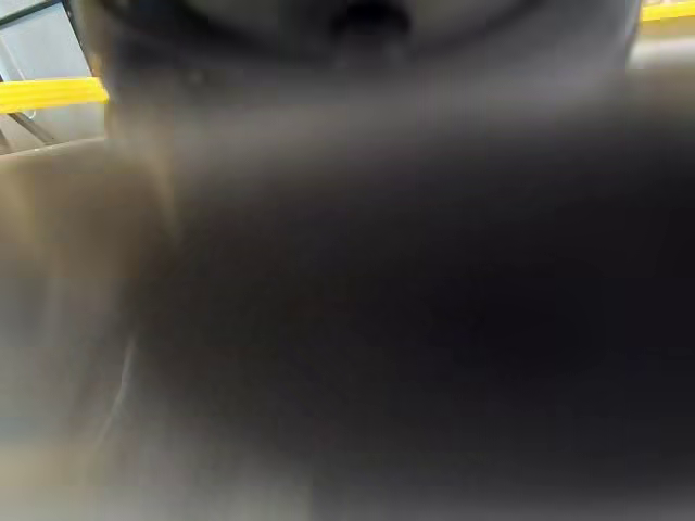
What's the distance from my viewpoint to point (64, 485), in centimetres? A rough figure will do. Looking through the camera, point (64, 485) is about 7 cm away.
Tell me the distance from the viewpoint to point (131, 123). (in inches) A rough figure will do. Along the camera's viewing axis, point (131, 123) is 4 in out.
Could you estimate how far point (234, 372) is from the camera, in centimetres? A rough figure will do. Point (234, 372) is at a depth of 7 cm.
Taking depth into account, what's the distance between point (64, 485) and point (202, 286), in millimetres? The estimated distance from point (202, 286) to point (64, 485) is 52 mm.
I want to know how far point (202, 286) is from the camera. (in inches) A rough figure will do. The estimated depth of point (202, 286) from the camera is 3 in.
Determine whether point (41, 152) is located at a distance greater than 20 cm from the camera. No.
